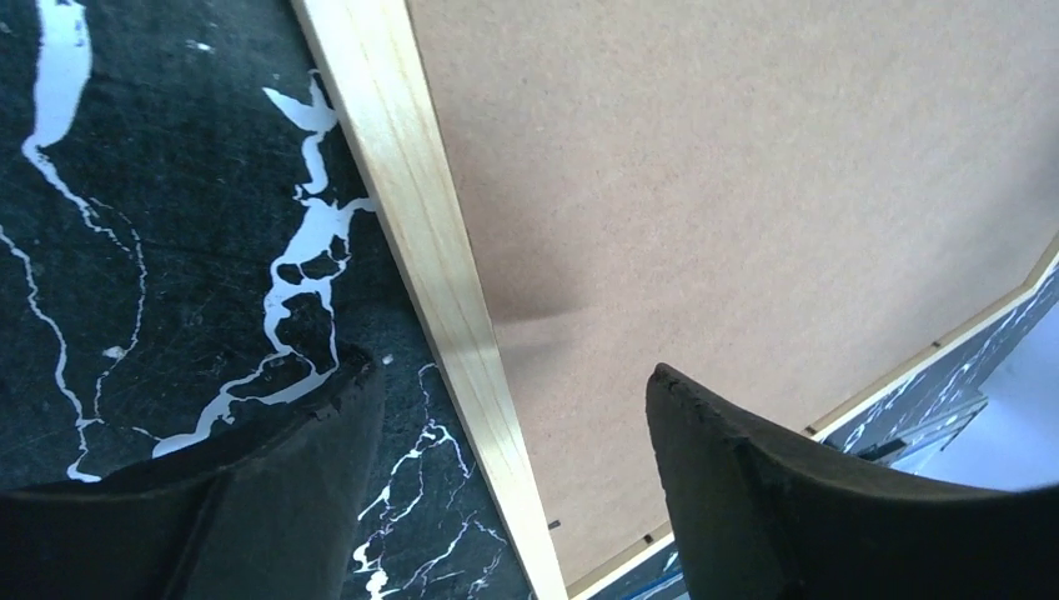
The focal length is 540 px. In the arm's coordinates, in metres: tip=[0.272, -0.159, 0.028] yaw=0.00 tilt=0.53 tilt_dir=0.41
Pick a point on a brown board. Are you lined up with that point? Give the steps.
Brown board: pixel (756, 174)
Going straight down, the gripper lands at: (493, 345)
Gap right in the image ≈ 0.097 m
Gap up in the image ≈ 0.032 m
Image right, in the arm's axes = (cos(yaw), sin(yaw)) = (cos(0.00), sin(0.00)) = (1.000, 0.000)
Image up, in the arm's axes = (-sin(yaw), cos(yaw)) = (0.000, 1.000)
Move = gap right * image right + gap up * image up = 0.097 * (1.000, 0.000) + 0.032 * (0.000, 1.000) = (0.097, 0.032) m
Target = tip + move = (0.272, -0.159) + (0.097, 0.032) = (0.369, -0.127) m
Length of the move = sqrt(0.097^2 + 0.032^2) = 0.102 m
Lined up (within 0.02 m)? 0.102 >= 0.02, so no
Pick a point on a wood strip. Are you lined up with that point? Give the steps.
Wood strip: pixel (359, 30)
Going straight down, the gripper lands at: (493, 345)
Gap right in the image ≈ -0.025 m
Gap up in the image ≈ 0.087 m
Image right, in the arm's axes = (cos(yaw), sin(yaw)) = (cos(0.00), sin(0.00)) = (1.000, 0.000)
Image up, in the arm's axes = (-sin(yaw), cos(yaw)) = (0.000, 1.000)
Move = gap right * image right + gap up * image up = -0.025 * (1.000, 0.000) + 0.087 * (0.000, 1.000) = (-0.025, 0.087) m
Target = tip + move = (0.272, -0.159) + (-0.025, 0.087) = (0.247, -0.072) m
Length of the move = sqrt((-0.025)^2 + 0.087^2) = 0.091 m
Lined up (within 0.02 m)? 0.091 >= 0.02, so no
